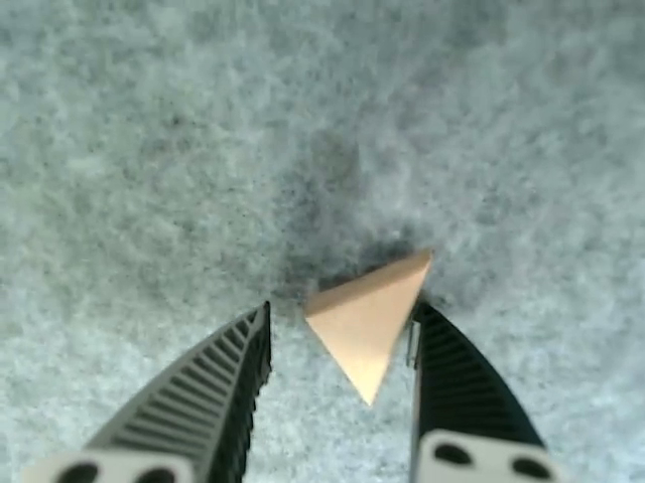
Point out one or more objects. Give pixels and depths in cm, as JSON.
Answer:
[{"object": "tan triangle", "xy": [368, 322], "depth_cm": 11.5}]

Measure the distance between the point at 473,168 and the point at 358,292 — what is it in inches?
1.57

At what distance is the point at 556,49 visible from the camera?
0.295ft

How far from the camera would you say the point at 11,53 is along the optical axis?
0.331 ft

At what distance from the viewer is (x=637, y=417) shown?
0.13m

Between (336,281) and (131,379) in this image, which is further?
(131,379)

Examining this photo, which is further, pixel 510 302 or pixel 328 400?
pixel 328 400

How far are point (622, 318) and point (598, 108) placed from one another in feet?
0.19

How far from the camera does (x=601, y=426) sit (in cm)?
13.8

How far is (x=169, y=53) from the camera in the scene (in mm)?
97

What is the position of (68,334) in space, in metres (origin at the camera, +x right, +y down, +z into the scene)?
(-0.078, 0.029, 0.142)

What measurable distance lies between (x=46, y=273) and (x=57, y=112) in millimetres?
49

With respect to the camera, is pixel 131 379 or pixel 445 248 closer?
pixel 445 248

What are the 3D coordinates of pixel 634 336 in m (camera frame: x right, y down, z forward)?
(0.083, 0.025, 0.121)

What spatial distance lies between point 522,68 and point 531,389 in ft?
0.30

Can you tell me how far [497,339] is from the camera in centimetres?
12.6

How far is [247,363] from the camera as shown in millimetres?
100

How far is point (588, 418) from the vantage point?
136 millimetres
